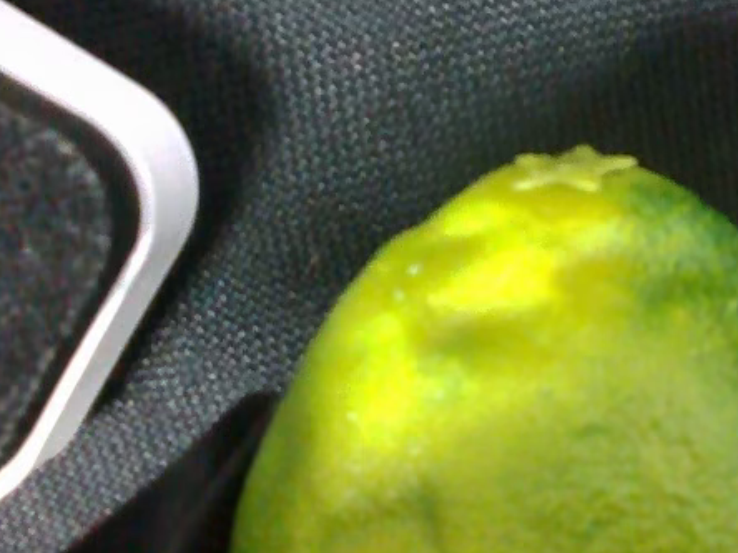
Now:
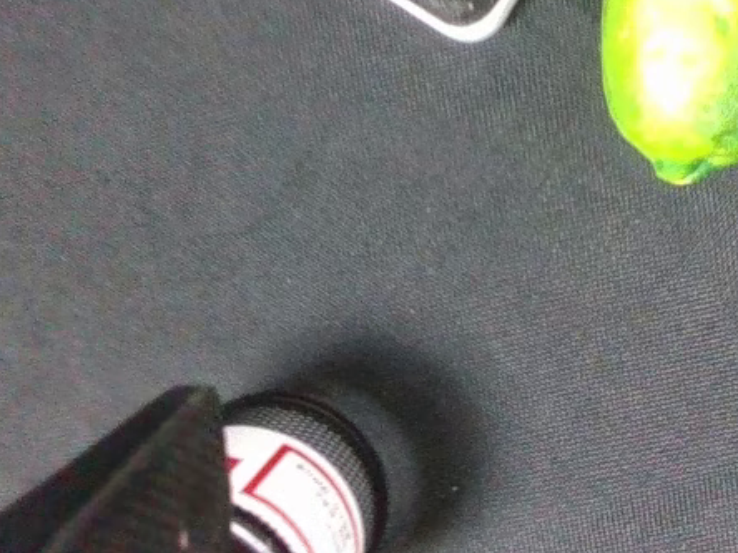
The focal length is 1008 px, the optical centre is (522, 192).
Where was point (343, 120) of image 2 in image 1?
out of view
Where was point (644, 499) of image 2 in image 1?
out of view
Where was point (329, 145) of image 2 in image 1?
out of view
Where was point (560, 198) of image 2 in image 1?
out of view
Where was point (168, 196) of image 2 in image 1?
out of view
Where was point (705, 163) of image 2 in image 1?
out of view
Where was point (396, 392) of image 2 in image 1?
out of view
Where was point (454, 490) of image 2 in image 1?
out of view
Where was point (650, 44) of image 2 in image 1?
out of view
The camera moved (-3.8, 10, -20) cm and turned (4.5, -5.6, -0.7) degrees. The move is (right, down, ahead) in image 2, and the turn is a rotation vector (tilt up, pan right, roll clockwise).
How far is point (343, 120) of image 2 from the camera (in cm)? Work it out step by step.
Match in image 1: out of view, so can't triangulate
Estimated depth ≈ 35.4 cm
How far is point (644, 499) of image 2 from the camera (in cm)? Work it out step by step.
Match in image 1: out of view, so can't triangulate
Estimated depth ≈ 36.4 cm
